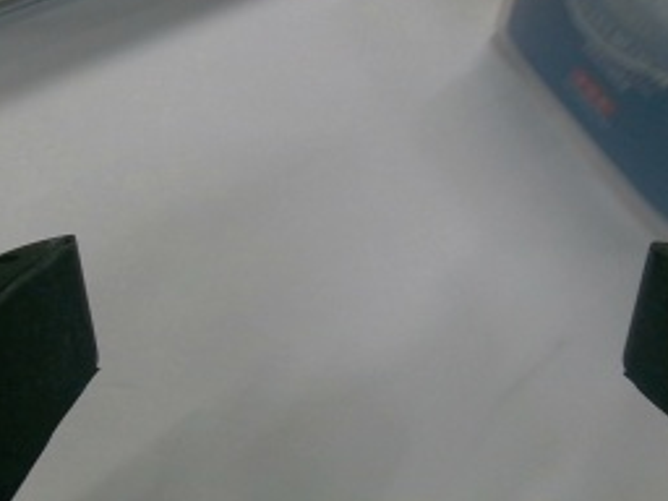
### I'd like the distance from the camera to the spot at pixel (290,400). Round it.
0.13 meters

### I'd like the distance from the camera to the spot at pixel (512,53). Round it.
0.21 meters

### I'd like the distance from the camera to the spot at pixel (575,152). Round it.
0.19 meters

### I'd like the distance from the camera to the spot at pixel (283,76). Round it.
0.20 meters

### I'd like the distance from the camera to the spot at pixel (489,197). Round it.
0.17 meters

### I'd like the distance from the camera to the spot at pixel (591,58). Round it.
0.17 meters

